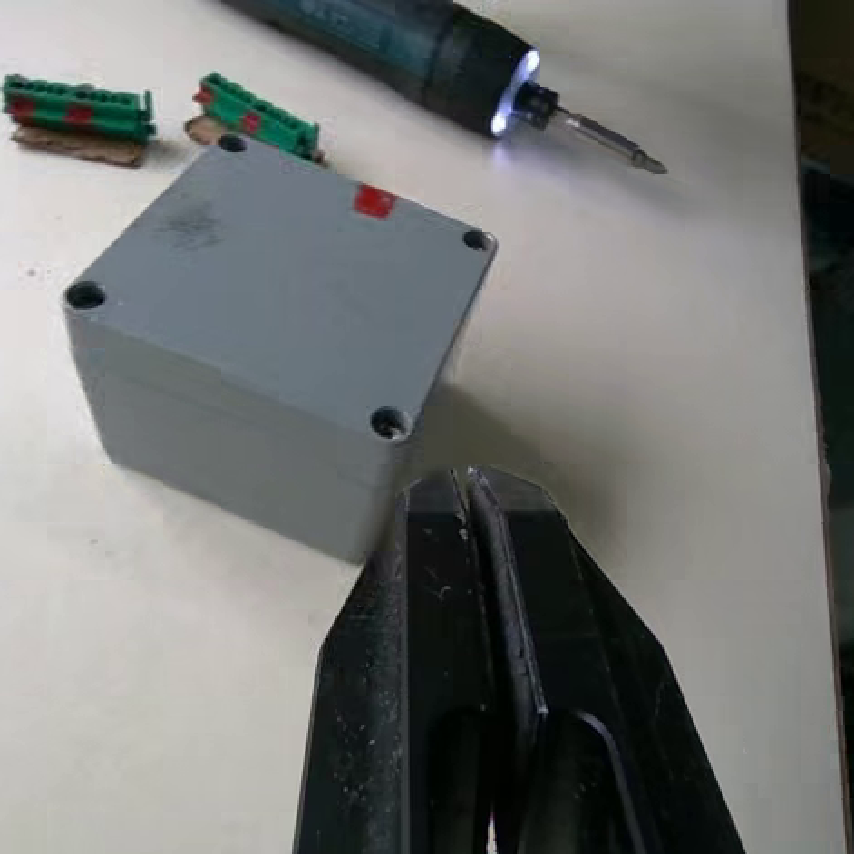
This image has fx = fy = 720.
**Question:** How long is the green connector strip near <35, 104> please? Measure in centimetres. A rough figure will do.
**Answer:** 5

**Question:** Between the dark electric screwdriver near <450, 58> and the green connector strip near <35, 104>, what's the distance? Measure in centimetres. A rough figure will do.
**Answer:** 15

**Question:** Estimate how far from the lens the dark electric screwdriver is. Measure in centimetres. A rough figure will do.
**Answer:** 28

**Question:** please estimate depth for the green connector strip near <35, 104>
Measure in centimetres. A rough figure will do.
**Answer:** 24

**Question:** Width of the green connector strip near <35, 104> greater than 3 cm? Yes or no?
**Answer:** no

